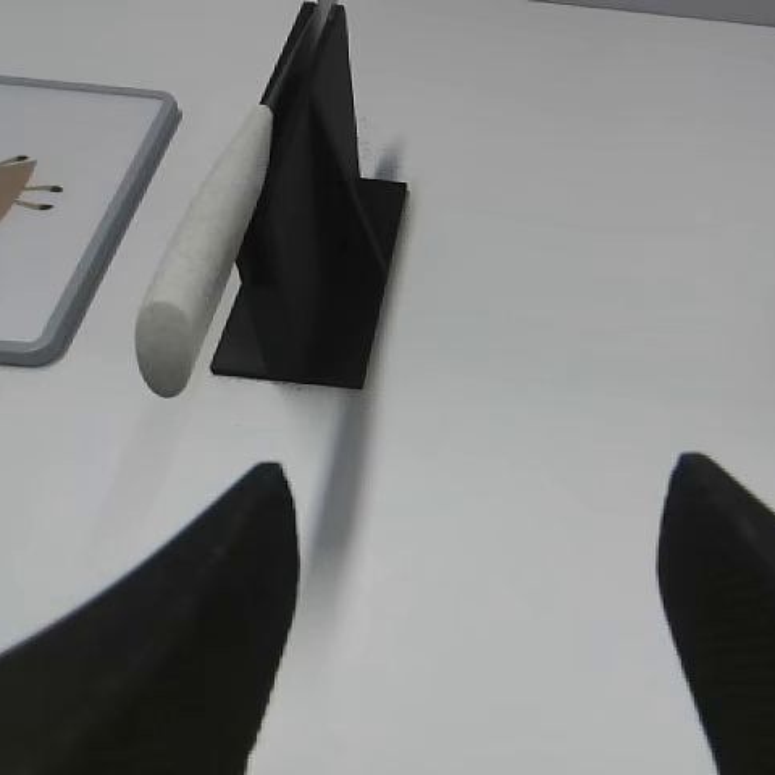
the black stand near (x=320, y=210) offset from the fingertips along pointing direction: 30.0 cm
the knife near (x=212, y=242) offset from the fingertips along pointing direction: 17.3 cm
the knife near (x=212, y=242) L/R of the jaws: left
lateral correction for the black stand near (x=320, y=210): left
